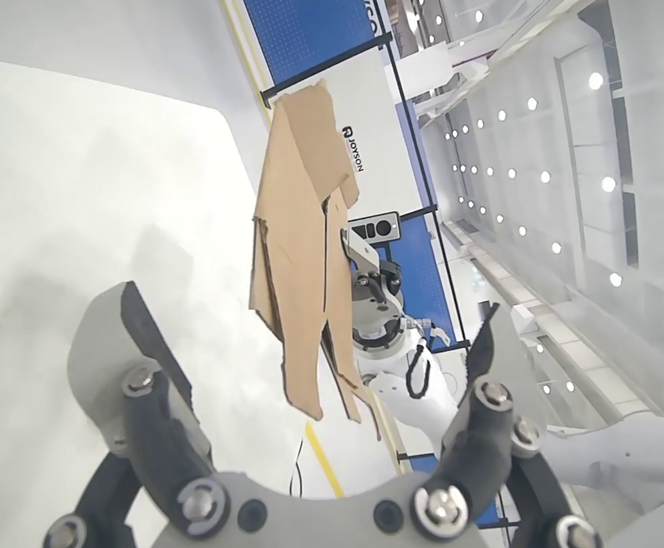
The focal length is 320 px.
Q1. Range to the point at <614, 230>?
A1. 14.0 ft.

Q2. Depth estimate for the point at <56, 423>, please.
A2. 0.7 ft.

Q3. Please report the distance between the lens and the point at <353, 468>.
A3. 8.0 ft.

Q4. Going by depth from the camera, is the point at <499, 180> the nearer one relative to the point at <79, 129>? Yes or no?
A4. No.

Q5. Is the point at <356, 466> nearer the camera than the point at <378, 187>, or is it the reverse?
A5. The point at <356, 466>.

